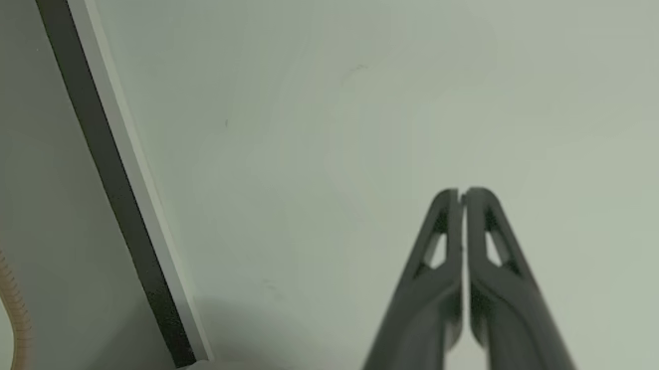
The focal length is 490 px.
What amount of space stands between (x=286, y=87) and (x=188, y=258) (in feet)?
1.09

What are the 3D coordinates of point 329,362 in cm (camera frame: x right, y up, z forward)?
(0.4, -30.2, 85.8)

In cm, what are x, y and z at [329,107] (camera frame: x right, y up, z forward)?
(0.1, 9.7, 62.6)

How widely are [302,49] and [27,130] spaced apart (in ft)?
1.07

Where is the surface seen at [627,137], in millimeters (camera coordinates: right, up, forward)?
(371, 59, 544)

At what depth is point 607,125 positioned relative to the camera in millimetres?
544

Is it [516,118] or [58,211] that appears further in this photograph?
[58,211]

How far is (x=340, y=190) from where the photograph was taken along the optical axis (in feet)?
2.24

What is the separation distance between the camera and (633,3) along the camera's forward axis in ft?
1.54

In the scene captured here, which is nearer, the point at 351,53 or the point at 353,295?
the point at 351,53

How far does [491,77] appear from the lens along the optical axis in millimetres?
553

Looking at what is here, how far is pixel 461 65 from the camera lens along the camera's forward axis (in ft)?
1.82

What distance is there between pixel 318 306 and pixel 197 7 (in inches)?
18.27

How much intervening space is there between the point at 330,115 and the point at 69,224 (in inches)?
14.22

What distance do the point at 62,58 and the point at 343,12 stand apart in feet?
1.18

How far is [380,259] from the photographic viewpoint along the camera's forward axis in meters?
0.73

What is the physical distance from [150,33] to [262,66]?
5.36 inches

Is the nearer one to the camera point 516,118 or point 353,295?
point 516,118

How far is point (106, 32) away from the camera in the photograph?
0.65 meters

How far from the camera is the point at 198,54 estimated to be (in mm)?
636

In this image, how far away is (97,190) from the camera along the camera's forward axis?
2.454 feet
